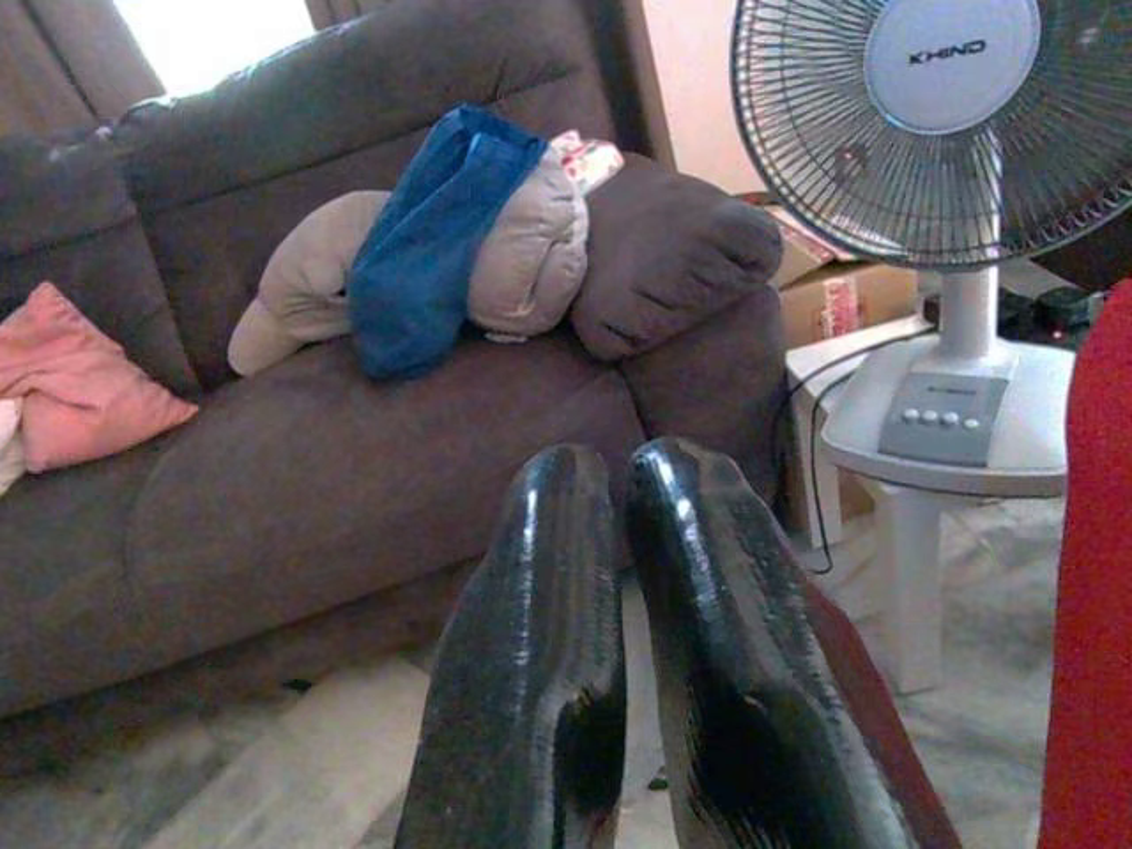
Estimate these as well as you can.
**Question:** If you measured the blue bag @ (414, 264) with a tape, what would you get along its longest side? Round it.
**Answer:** Roughly 41 centimeters.

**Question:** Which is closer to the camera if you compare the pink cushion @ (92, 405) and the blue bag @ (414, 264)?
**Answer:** The blue bag.

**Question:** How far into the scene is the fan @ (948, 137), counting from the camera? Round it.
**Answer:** Roughly 54 centimeters.

